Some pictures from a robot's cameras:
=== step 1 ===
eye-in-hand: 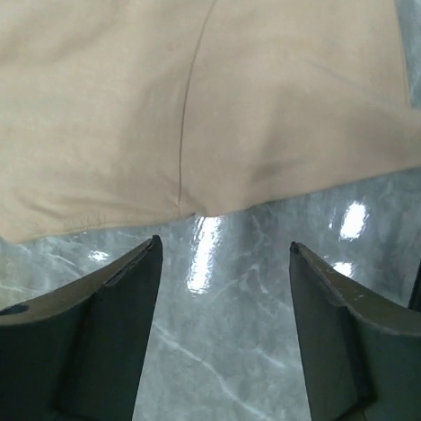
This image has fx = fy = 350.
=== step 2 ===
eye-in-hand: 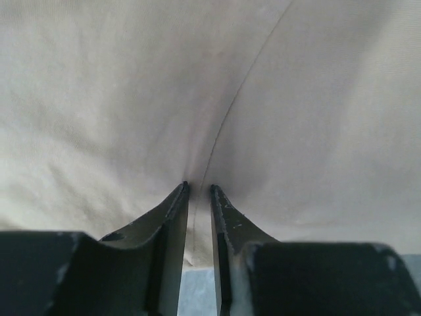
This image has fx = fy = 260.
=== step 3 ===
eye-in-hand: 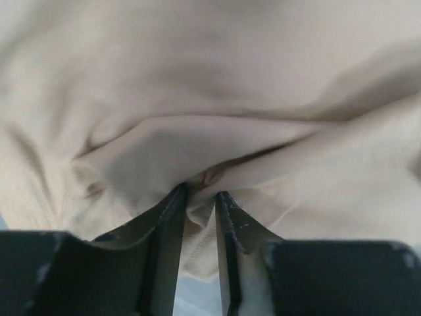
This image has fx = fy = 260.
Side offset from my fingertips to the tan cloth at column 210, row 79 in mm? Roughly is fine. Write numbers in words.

right by six millimetres

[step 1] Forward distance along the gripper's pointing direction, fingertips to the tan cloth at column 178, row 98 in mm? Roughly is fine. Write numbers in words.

one hundred fifty-three millimetres

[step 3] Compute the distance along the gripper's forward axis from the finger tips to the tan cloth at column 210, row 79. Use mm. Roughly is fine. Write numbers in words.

thirty-eight millimetres

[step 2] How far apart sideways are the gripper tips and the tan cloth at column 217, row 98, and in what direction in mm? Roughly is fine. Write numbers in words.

right by nine millimetres

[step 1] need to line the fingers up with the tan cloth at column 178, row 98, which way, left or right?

left

